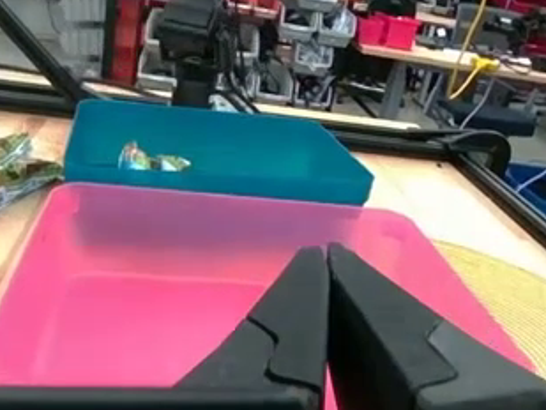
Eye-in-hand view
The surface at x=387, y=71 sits 2540 mm from the camera.
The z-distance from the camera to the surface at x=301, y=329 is 72 mm.
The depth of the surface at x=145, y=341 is 350 mm.
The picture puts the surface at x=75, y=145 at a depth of 472 mm.
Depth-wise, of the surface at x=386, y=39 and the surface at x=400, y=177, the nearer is the surface at x=400, y=177.
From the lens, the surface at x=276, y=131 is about 596 mm away.
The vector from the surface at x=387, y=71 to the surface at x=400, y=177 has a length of 1974 mm.
